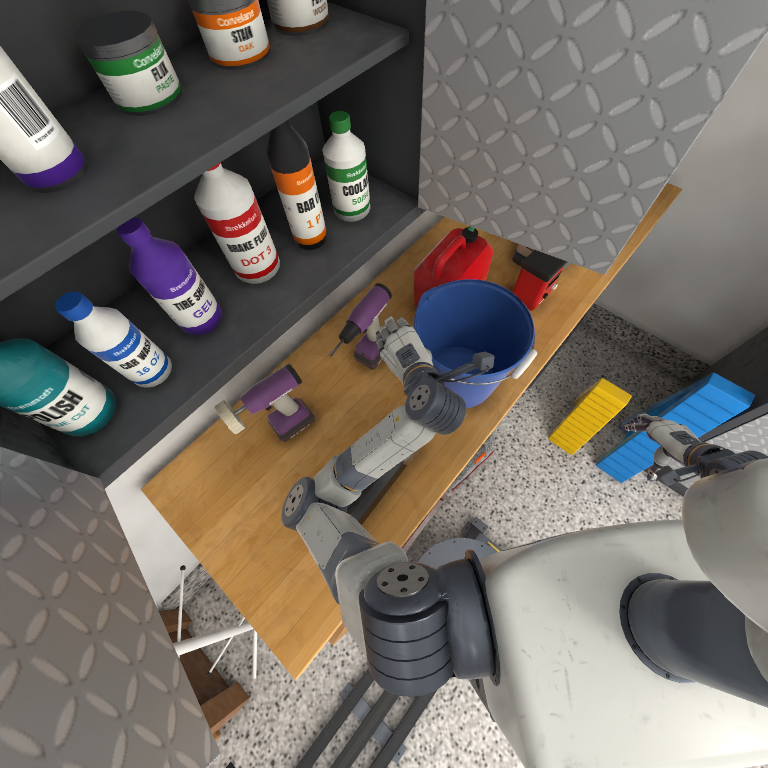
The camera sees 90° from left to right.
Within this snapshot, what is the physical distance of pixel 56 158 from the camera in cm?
37.2

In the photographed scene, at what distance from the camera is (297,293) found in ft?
2.088

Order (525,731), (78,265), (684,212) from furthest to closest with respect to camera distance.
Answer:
(684,212) > (78,265) > (525,731)

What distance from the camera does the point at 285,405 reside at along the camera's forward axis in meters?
0.949

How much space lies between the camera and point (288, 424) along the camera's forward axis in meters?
1.004

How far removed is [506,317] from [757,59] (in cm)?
114.9

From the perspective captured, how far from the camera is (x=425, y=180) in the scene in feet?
2.155

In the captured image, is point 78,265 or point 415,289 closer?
point 78,265

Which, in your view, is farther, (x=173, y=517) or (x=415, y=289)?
(x=415, y=289)

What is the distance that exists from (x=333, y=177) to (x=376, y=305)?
1.200 ft

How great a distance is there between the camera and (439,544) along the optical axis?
60.44 inches

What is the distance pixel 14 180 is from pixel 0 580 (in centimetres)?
39.4

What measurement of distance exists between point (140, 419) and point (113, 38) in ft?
1.451

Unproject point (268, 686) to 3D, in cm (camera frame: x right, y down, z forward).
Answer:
(-47.6, 124.7, 156.1)

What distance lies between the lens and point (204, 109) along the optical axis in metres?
0.446

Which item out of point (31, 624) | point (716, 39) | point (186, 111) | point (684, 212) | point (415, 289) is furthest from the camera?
point (684, 212)

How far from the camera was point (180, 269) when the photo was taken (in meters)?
0.505

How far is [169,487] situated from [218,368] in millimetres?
620

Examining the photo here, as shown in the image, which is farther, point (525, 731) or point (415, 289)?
point (415, 289)

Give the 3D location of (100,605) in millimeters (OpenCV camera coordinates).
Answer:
(-268, 210, 358)

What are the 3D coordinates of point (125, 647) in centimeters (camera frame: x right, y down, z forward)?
(-24.0, 24.5, 35.2)

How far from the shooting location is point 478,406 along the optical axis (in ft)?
3.537

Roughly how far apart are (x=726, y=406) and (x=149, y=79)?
1.745 meters
